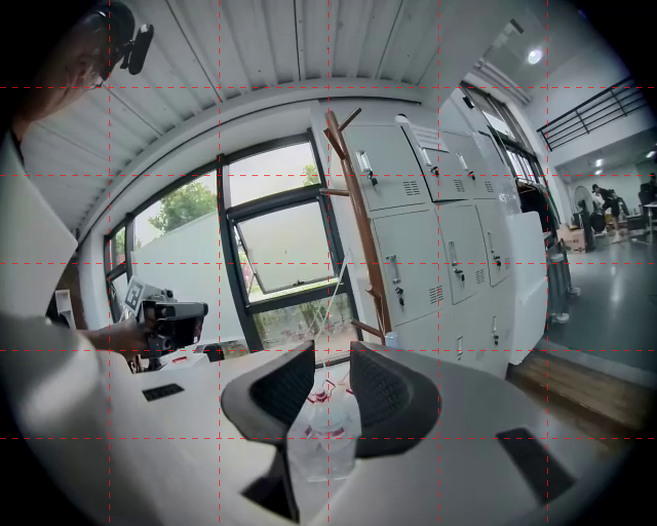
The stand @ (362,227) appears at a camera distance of 39.5 centimetres.
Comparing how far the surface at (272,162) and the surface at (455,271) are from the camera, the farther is the surface at (272,162).
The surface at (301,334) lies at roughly 142.8 centimetres from the camera.
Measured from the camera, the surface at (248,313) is 125.7 centimetres away.
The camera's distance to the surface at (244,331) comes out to 120.3 centimetres.
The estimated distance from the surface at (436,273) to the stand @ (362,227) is 42.8 centimetres.
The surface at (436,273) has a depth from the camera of 57.9 centimetres.
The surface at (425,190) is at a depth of 58.5 centimetres.
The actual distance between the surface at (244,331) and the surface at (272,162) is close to 167.1 centimetres.
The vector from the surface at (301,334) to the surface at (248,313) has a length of 53.0 centimetres.
